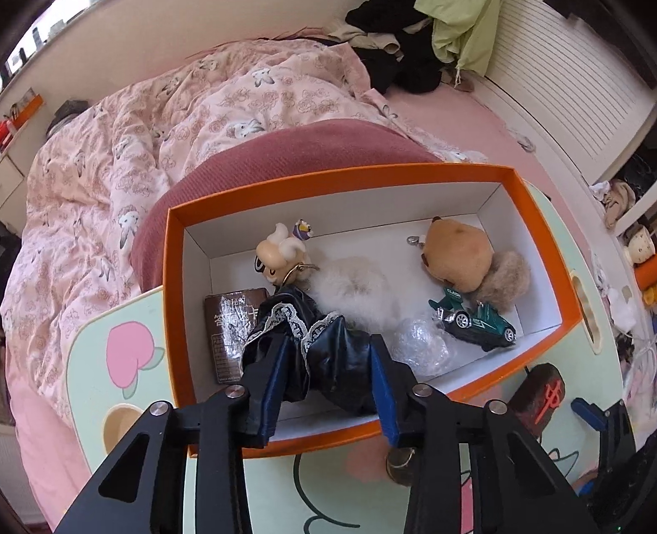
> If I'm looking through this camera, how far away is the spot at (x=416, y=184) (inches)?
6.3
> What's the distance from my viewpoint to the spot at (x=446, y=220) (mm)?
182
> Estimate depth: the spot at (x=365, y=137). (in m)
0.245
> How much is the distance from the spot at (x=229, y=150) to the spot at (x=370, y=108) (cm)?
43.8
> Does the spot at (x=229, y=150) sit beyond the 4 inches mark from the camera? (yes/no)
Yes
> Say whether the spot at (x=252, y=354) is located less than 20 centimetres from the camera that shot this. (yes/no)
Yes
